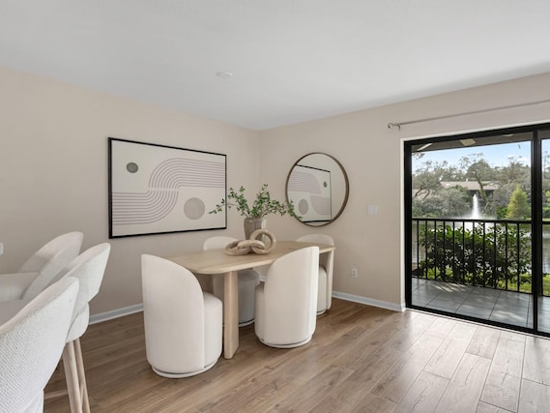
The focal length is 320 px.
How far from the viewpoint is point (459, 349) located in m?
2.56

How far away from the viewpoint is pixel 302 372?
7.35ft

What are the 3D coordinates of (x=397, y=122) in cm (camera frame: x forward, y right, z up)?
(354, 138, 95)

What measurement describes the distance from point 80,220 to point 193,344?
72.6 inches

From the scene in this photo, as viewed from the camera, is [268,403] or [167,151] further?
[167,151]

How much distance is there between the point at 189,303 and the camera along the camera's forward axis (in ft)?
6.96

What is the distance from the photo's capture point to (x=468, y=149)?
3417 millimetres

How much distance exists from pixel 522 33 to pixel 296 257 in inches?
86.5

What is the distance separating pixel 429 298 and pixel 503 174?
162cm

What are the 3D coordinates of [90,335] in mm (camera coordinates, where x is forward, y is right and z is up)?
(2934, -1667, -1163)

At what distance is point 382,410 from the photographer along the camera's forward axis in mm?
1816

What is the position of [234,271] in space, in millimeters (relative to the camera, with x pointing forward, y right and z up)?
(2422, -305, -490)

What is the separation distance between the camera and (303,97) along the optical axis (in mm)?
3400

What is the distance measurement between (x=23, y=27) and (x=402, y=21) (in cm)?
241

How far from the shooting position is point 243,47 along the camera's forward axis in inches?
91.7

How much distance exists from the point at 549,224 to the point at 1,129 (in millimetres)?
4873

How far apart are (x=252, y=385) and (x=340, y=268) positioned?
2207 millimetres

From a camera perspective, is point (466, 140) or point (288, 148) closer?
point (466, 140)

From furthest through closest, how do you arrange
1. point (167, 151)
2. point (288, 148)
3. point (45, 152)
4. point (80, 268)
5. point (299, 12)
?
1. point (288, 148)
2. point (167, 151)
3. point (45, 152)
4. point (299, 12)
5. point (80, 268)

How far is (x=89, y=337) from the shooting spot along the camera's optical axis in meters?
2.89

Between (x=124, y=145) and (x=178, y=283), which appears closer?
(x=178, y=283)

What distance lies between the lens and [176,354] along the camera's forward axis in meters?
2.15

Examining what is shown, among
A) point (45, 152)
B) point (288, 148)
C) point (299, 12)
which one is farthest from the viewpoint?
point (288, 148)
